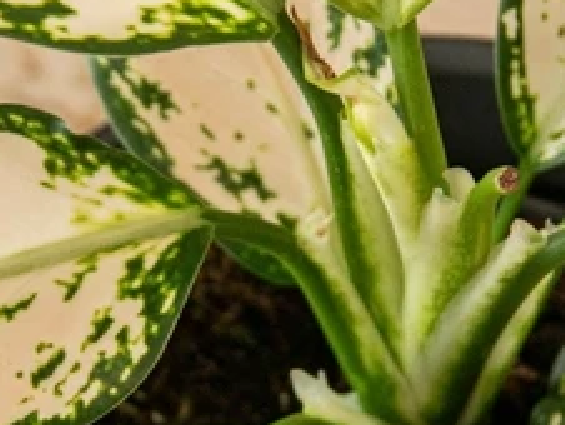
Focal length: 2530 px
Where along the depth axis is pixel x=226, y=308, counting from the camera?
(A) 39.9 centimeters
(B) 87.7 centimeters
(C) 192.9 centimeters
A

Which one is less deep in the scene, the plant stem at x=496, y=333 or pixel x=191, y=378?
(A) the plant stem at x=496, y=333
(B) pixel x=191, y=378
A

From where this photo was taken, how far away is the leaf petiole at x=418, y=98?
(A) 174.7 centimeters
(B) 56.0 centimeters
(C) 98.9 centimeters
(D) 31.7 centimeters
D

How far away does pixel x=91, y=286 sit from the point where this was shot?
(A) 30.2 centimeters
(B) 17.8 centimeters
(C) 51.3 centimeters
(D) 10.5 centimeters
A

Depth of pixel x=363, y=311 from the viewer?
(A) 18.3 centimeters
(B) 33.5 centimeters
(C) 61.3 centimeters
B

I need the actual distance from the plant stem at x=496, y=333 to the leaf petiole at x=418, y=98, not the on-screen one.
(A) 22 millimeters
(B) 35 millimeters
B

